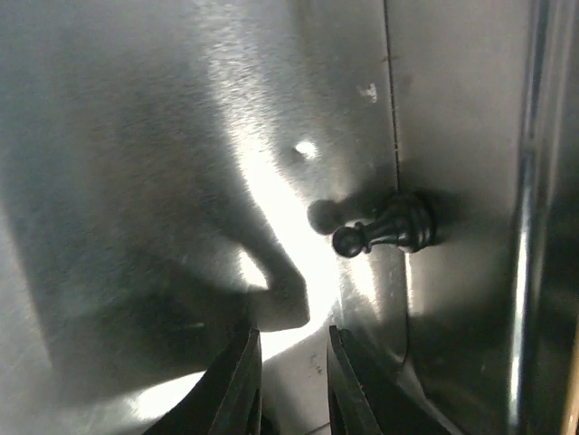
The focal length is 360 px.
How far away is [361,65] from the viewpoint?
89 mm

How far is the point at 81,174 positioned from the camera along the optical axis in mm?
73

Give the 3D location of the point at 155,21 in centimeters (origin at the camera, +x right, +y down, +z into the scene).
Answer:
(-2.8, -4.0, 7.0)

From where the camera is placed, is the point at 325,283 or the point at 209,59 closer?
the point at 209,59

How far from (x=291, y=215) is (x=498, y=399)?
0.210ft

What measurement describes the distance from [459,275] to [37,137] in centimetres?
9.4

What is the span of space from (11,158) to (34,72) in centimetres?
1.7

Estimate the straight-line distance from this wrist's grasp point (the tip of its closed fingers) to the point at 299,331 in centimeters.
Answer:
0.8

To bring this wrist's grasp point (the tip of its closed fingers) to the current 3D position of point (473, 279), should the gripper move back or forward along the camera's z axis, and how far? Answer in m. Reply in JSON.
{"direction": "back", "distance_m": 0.017}

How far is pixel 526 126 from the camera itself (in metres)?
0.06

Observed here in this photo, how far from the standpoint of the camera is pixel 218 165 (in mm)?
83

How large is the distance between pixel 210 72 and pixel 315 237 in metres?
0.05

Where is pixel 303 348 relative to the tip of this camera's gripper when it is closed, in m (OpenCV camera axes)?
(0.002, 0.003, 0.009)

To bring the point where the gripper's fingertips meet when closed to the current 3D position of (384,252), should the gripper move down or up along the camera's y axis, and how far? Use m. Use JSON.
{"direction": "up", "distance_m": 0.025}

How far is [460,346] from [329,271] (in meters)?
0.04

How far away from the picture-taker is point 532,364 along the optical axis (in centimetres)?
7.0

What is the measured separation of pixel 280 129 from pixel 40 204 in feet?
0.18

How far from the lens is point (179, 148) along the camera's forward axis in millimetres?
79

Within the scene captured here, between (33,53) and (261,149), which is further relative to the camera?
(261,149)

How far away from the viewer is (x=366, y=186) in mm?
96

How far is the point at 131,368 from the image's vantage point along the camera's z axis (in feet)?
0.29

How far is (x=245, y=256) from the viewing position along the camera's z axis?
9.0cm

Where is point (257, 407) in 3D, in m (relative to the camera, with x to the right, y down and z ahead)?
(-0.009, 0.049, 0.092)

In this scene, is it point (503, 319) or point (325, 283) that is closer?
point (503, 319)

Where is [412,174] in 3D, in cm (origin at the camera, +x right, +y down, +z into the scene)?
(3.0, -1.2, 8.9)
